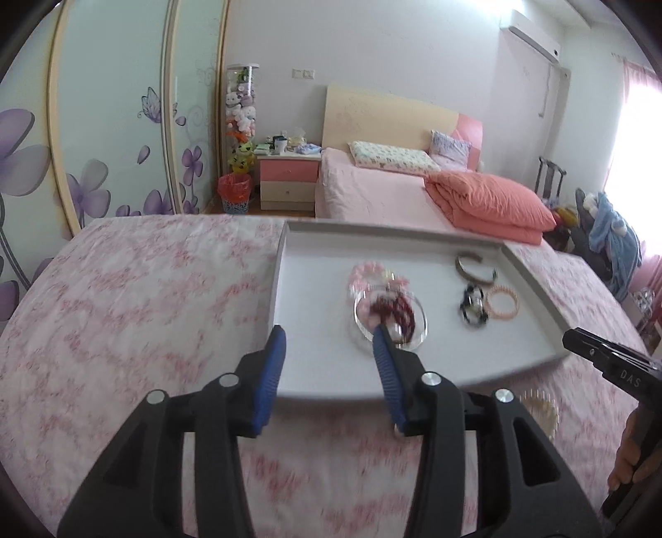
Which one is more distant from the lens: the surface at 347,119 or the surface at 462,279? It would be the surface at 347,119.
What's the depth of the surface at 530,295 in this frame? Give it in centimetres. The surface at 530,295 sits about 26.3 centimetres away.
How far is the surface at 436,265 from where the picture was taken? Give it in centimetres. 30.5 centimetres from the camera.
If you stretched a string from the surface at 347,119 straight to the surface at 462,279, how long would it be? Give it in centimetres. It's about 191.8 centimetres.
What's the distance from my viewpoint to the surface at 366,338? Give it in centimetres. Approximately 21.0 centimetres.
I want to know how far the surface at 203,182 is from the camera. Give it in centimetres. About 166.5 centimetres from the camera.
distance camera the surface at 372,114
Give it in centimetres. Depth: 175.9 centimetres.
Based on this photo, what's the distance between the surface at 530,295 and the surface at 203,182? Give it in centimetres. Around 198.4 centimetres, point to point.
